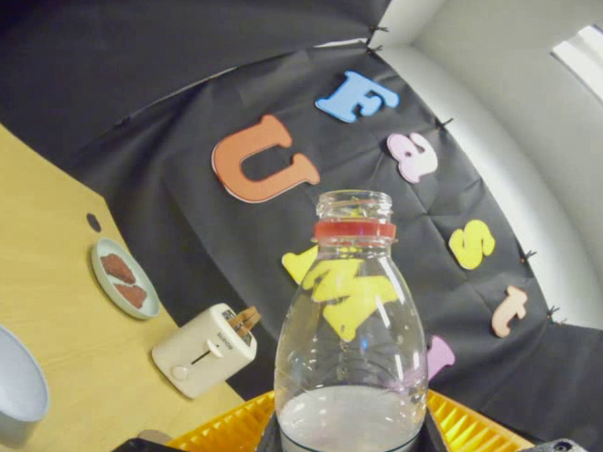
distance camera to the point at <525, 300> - 108.6 centimetres
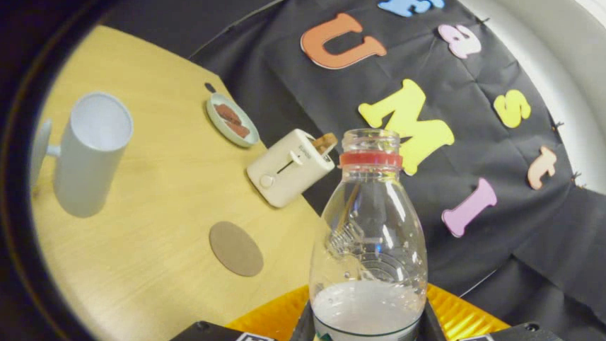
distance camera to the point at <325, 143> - 53.0 centimetres
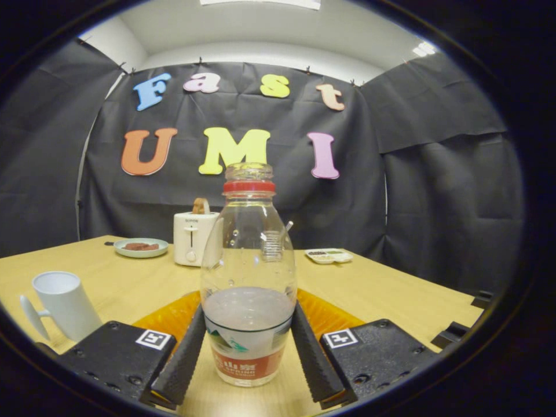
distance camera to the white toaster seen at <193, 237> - 43.9 centimetres
